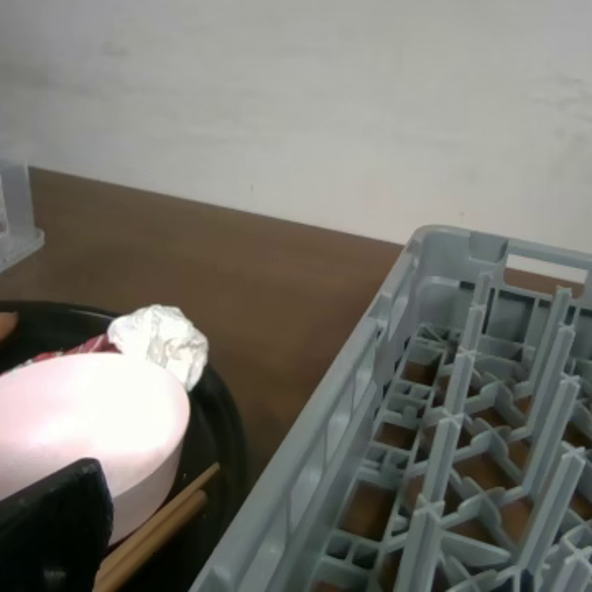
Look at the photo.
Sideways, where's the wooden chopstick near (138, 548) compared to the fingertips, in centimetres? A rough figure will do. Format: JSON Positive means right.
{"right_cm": -10}

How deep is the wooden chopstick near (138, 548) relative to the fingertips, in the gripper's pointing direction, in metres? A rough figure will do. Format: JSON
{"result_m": 0.11}

